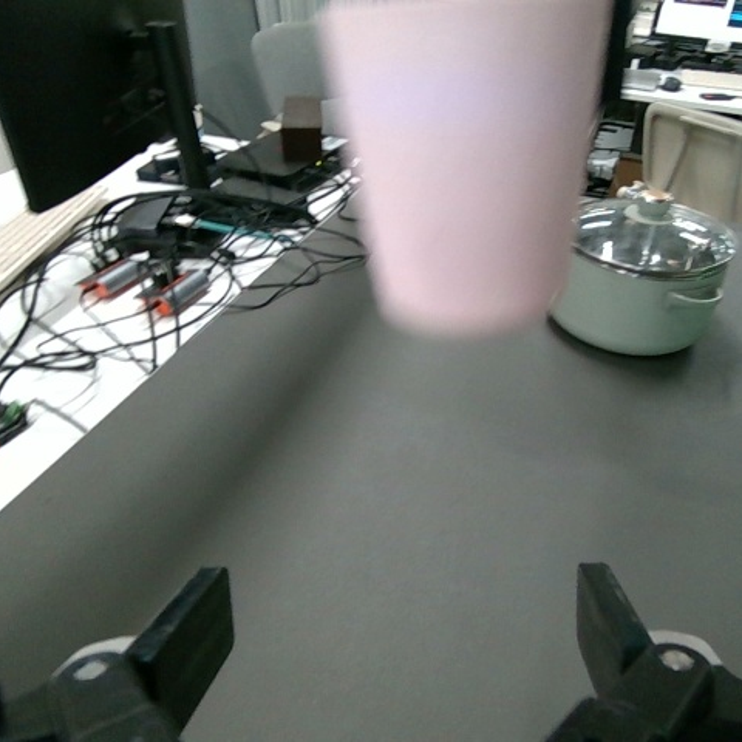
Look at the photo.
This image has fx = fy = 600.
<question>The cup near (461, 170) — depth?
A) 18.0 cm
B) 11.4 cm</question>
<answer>A) 18.0 cm</answer>
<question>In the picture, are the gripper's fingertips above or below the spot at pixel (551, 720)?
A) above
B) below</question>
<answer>A) above</answer>
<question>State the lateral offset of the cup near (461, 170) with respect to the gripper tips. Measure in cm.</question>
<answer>Right: 1.6 cm.</answer>
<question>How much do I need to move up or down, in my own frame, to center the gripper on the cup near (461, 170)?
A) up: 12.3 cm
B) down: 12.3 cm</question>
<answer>A) up: 12.3 cm</answer>
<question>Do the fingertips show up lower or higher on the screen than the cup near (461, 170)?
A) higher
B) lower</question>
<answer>B) lower</answer>
